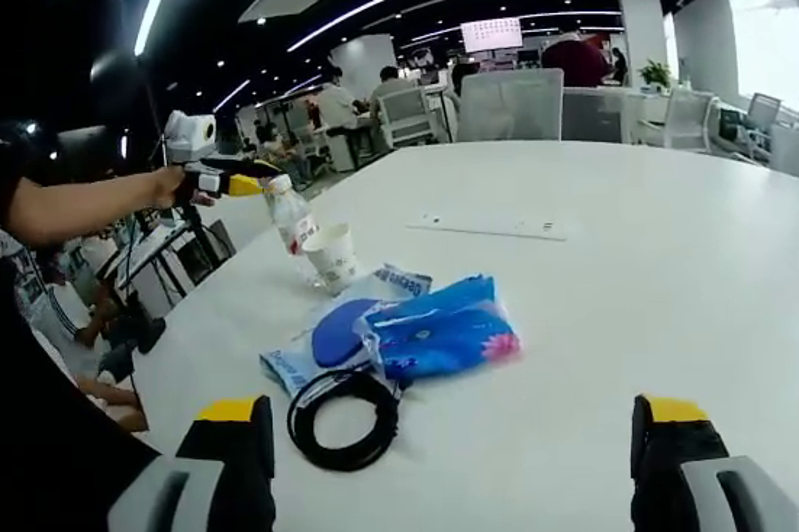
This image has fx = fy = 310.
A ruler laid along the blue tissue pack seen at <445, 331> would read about 14.1 cm.
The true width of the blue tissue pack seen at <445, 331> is 8.3 cm.
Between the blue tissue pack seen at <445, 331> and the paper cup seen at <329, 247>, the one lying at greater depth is the paper cup.
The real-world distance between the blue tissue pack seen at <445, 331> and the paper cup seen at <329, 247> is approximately 20.3 cm.
